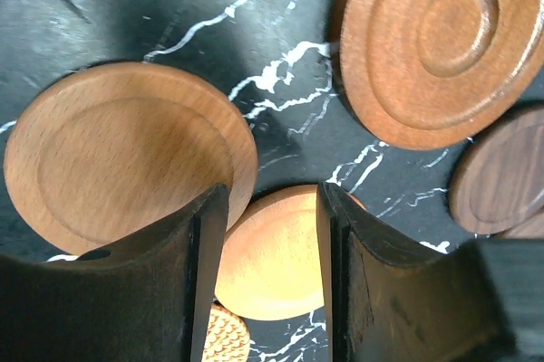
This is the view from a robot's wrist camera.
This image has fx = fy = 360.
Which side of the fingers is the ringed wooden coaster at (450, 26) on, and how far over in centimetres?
Right: 7.6 cm.
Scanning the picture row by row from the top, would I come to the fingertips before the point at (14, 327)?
Yes.
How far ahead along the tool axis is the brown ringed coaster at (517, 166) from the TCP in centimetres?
3.9 cm.
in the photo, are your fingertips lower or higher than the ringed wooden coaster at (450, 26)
Lower.
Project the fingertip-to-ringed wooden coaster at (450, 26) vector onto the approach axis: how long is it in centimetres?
5.1 cm.
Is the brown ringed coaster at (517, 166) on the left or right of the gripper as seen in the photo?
Right.
